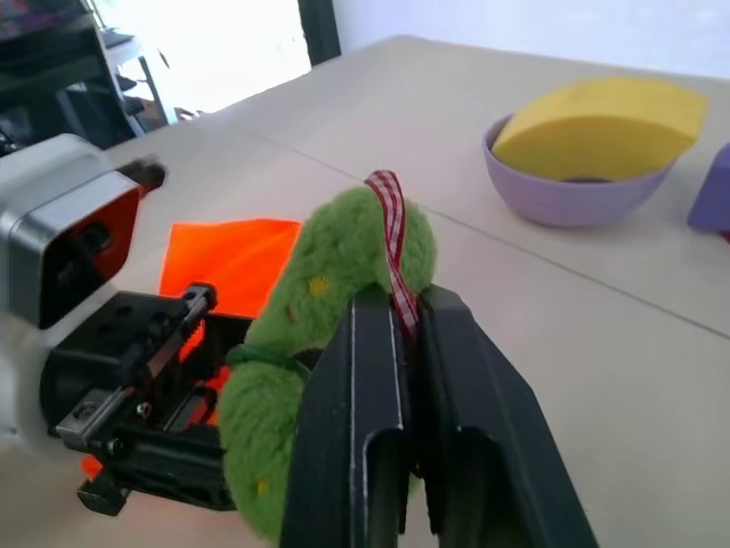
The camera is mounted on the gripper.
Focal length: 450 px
I need to know: is the fuzzy green charm at (308, 344) over 50 mm from the camera?
1: No
2: Yes

2

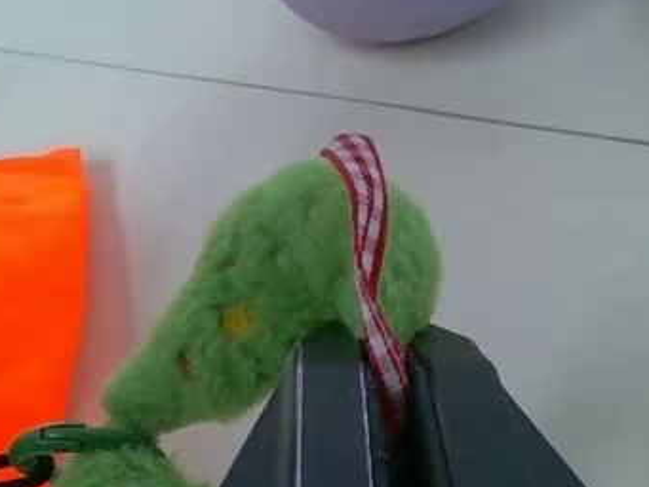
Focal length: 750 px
I need to know: is the green plush charm at (208, 354) over 50 mm from the camera?
1: Yes
2: No

1

